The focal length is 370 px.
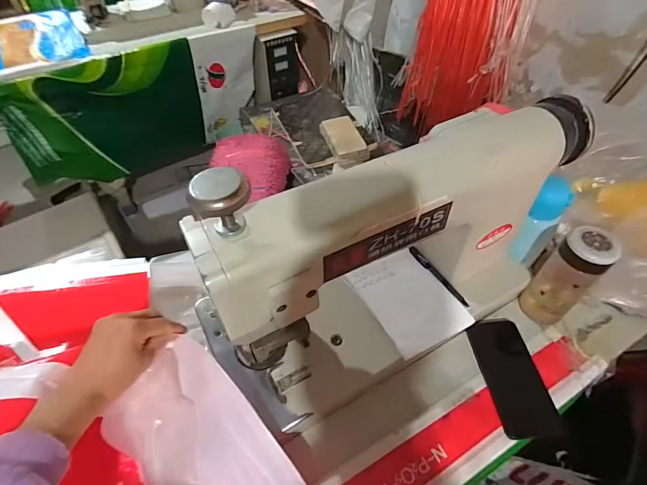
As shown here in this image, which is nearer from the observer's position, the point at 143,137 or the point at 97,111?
the point at 97,111

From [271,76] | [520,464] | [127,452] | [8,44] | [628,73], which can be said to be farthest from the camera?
[271,76]

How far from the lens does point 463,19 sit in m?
0.849

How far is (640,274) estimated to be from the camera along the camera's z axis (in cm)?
47.8

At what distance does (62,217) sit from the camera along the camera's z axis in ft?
4.499

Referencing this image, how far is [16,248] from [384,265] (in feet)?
4.538

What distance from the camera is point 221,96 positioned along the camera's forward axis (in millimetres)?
1521

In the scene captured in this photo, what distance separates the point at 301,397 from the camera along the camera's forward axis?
0.478m

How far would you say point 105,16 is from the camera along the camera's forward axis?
1.303 m

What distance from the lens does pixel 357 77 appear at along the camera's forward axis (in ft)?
4.781

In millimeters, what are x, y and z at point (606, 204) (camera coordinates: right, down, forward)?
(461, -61, 597)

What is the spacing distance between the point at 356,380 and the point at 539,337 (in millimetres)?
303

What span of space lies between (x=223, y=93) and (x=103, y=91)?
43.7 centimetres

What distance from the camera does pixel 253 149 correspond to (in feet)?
3.807

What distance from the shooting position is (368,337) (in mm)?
522

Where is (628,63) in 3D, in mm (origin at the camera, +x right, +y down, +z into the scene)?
(606, -355, 728)

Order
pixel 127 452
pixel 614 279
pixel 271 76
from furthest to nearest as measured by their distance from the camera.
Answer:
pixel 271 76 → pixel 614 279 → pixel 127 452

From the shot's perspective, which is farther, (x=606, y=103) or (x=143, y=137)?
(x=143, y=137)

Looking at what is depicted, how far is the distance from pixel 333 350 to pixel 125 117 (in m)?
1.303

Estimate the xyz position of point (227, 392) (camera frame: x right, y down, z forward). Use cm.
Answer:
(-11.4, 17.8, 43.6)

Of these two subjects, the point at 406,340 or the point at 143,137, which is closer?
the point at 406,340

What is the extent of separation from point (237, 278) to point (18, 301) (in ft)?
1.444

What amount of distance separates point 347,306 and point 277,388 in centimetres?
15.2
